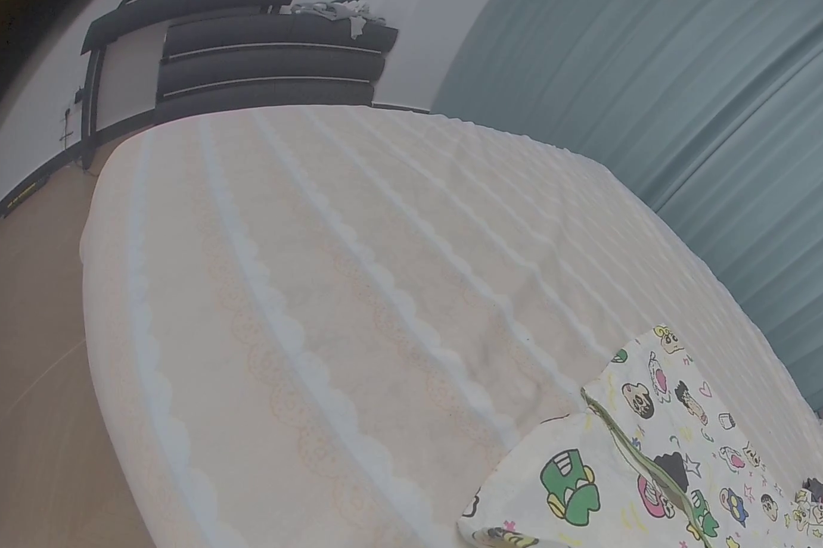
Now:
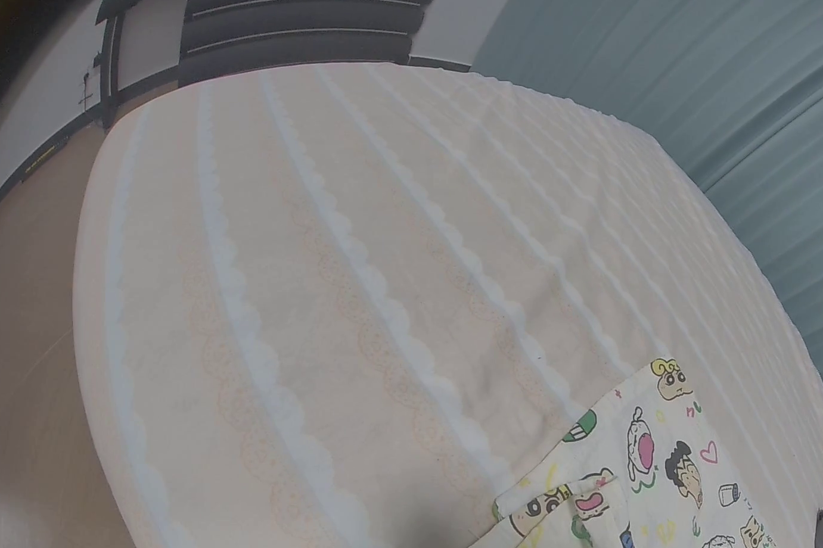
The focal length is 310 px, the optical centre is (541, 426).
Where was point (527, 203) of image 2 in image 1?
[502, 221]
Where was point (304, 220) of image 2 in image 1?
[316, 228]
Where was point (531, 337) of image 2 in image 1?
[518, 323]
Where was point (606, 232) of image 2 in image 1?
[571, 244]
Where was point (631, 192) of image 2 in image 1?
[589, 212]
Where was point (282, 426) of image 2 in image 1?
[309, 382]
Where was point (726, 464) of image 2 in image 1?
[706, 433]
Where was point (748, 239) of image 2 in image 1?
[701, 251]
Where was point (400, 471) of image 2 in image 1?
[419, 421]
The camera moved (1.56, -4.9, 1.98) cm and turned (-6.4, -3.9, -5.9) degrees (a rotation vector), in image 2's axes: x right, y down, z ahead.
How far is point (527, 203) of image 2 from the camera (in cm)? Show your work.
Same point in image 1: (502, 221)
Lens distortion: too large to triangulate
Depth ≈ 27.5 cm
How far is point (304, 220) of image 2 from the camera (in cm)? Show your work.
Same point in image 1: (316, 228)
Lens distortion: too large to triangulate
Depth ≈ 14.9 cm
